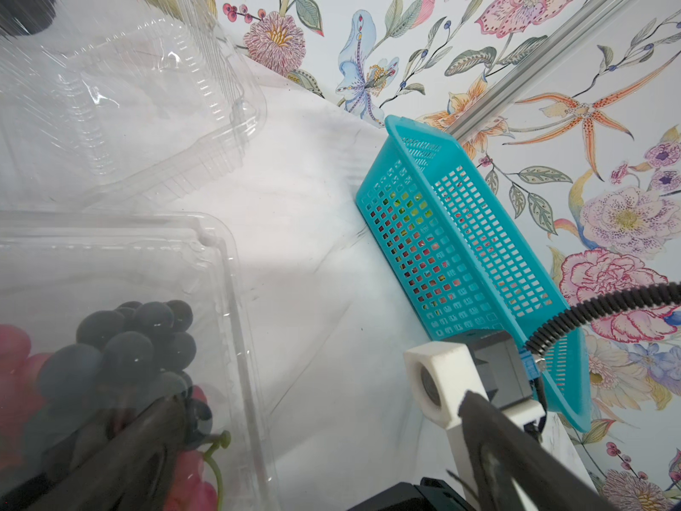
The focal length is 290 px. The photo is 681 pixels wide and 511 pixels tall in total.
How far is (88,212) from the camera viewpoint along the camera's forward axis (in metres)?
0.175

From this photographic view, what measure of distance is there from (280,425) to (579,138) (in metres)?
0.681

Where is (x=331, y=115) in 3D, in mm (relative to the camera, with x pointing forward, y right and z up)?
(481, -17, 222)

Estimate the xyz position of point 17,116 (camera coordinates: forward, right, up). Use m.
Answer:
(0.172, -0.210, 0.084)

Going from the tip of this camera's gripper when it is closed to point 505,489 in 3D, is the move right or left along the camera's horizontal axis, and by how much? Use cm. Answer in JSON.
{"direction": "right", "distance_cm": 5.1}

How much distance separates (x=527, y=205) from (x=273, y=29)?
0.561 m

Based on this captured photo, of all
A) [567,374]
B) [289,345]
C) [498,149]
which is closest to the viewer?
[289,345]

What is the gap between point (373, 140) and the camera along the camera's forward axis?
0.548m

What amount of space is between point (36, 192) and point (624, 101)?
2.583ft

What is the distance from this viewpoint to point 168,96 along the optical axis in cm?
26.3

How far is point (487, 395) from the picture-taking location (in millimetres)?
123

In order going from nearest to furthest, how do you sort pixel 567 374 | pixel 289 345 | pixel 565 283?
pixel 289 345, pixel 567 374, pixel 565 283

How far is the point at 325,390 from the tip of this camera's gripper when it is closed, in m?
0.148

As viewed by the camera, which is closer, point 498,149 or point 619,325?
point 619,325

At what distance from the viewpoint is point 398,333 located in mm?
329

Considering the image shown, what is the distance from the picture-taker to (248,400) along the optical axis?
0.191 meters

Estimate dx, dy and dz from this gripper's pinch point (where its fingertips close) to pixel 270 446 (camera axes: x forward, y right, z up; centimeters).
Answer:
(9.2, -4.0, -6.8)

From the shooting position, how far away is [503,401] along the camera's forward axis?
12.4cm

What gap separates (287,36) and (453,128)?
17.88 inches

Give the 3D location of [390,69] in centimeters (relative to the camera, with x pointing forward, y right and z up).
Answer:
(50.6, 8.8, 30.8)

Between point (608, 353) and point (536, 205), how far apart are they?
0.886 feet

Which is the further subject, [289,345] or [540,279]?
[540,279]

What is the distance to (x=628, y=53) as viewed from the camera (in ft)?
1.688

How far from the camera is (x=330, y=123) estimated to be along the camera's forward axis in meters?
0.464

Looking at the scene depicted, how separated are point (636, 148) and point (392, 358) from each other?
0.554 m

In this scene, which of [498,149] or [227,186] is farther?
[498,149]

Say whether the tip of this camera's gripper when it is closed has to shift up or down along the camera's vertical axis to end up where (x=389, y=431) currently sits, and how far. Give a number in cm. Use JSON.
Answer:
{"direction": "down", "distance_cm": 9.6}
